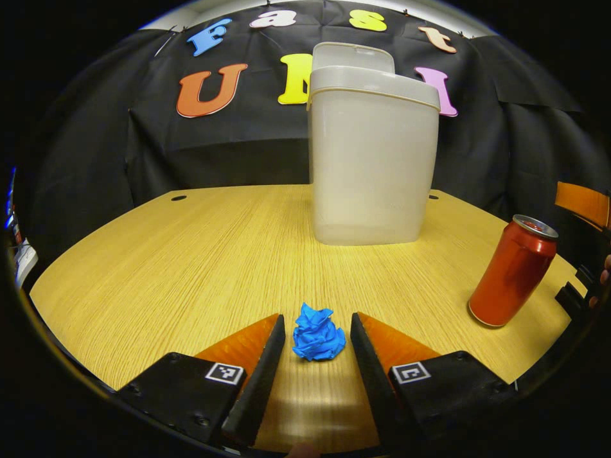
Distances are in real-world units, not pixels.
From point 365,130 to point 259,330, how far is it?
251 millimetres

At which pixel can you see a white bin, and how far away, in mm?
(371, 158), 229 mm

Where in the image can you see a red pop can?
(512, 271)

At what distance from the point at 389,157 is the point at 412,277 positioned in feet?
0.550

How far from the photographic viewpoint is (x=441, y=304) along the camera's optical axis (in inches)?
6.28

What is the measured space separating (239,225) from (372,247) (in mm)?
232

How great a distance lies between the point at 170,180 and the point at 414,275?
0.888 meters

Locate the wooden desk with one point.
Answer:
(169, 268)

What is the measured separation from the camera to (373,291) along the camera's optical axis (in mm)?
189

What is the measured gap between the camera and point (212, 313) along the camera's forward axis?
16.2 centimetres

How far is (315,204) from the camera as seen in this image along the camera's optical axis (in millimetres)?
271

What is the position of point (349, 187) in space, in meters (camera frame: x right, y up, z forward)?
(0.054, 0.059, 0.248)

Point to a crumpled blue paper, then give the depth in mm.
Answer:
(318, 333), 128 mm

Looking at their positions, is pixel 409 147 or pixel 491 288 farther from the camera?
pixel 409 147

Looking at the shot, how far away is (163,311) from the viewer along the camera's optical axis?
0.154 m

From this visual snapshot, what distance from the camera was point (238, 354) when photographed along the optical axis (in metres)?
0.088

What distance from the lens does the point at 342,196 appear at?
25.4cm

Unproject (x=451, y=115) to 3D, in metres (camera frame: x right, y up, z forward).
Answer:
(0.538, 0.501, 0.514)

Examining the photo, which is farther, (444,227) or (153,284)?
(444,227)

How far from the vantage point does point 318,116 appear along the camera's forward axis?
0.212 meters
